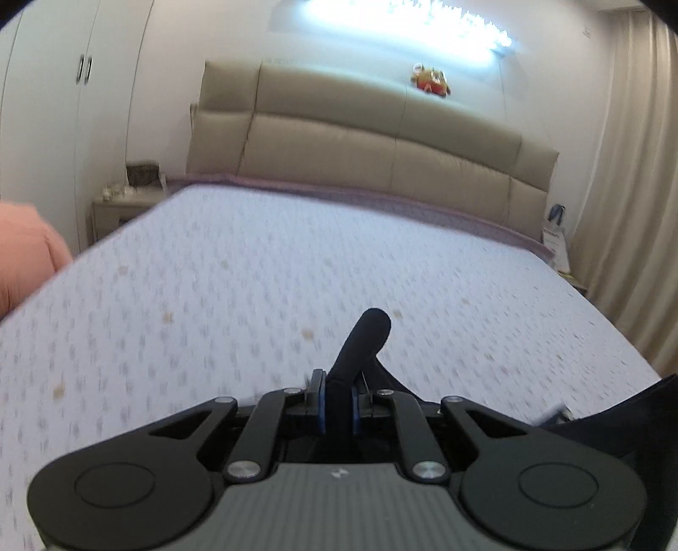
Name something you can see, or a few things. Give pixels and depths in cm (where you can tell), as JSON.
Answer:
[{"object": "dark basket", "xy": [141, 173], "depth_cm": 133.6}, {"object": "bag", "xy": [555, 241], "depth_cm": 161.9}, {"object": "white wardrobe", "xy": [63, 106]}, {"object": "small orange-red toy", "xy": [432, 81], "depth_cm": 122.1}]

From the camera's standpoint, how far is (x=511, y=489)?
0.162 ft

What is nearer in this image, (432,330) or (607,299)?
(432,330)

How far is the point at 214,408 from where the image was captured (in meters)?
0.088

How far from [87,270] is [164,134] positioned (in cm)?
127.7

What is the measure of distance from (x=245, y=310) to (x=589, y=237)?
6.515 ft

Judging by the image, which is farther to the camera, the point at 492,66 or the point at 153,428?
the point at 492,66

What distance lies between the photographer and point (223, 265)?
0.622 meters

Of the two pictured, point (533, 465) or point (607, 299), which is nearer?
point (533, 465)

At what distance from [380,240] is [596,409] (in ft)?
2.477

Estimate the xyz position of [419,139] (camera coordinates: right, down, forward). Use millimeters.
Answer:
(359, -732, 1258)

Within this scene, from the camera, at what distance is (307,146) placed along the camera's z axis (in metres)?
1.215

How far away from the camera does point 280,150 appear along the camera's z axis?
1.211 metres

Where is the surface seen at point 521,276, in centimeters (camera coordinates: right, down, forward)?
(63.5, -8.8, 97.7)

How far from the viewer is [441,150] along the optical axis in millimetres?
1285

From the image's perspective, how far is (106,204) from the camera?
1.154 metres

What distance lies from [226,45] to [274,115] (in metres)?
0.598

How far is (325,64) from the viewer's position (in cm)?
122.9
